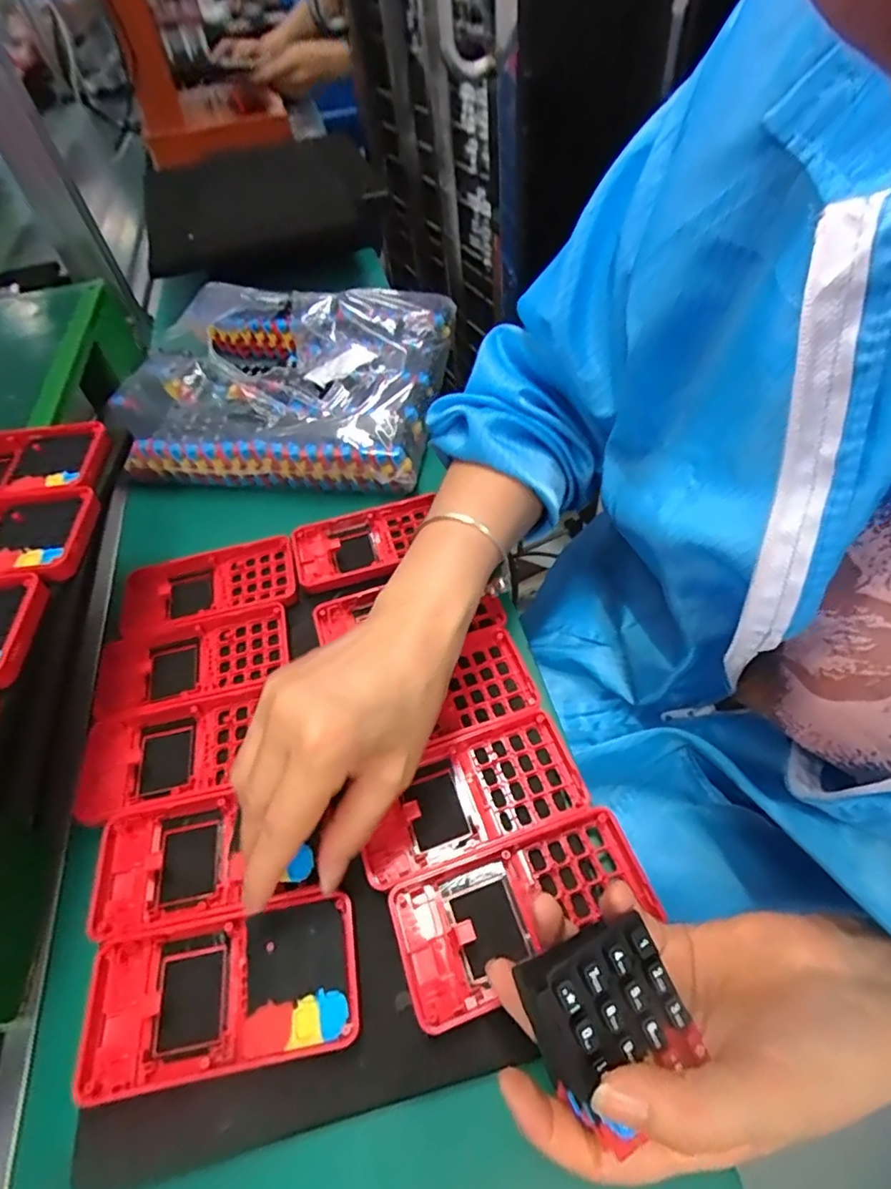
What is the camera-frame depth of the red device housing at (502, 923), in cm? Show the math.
Opposite edges: (403, 970), (633, 855)
Actual size parallel to the image plane: about 12.6 cm
Size in pixels = sqrt((633 - 403)^2 + (970 - 855)^2) = 257 px
Focal length: about 560 px
Distance = focal length * actual size / size in pixels = 560 * 12.6 / 257 = 27.5 cm
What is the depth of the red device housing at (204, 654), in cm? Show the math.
Opposite edges: (96, 681), (288, 639)
Actual size parallel to the image plane: about 13.0 cm
Size in pixels = sqrt((288 - 96)^2 + (681 - 639)^2) = 197 px
Distance = focal length * actual size / size in pixels = 560 * 13.0 / 197 = 37.0 cm
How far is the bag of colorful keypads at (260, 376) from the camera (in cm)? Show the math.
Opposite edges: (124, 382), (437, 395)
Actual size parallel to the image plane: about 31.0 cm
Size in pixels = sqrt((437 - 124)^2 + (395 - 382)^2) = 313 px
Distance = focal length * actual size / size in pixels = 560 * 31.0 / 313 = 55.5 cm
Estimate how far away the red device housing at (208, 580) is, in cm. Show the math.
Opposite edges: (121, 604), (294, 567)
Actual size parallel to the image plane: about 13.0 cm
Size in pixels = sqrt((294 - 121)^2 + (604 - 567)^2) = 177 px
Distance = focal length * actual size / size in pixels = 560 * 13.0 / 177 = 41.1 cm
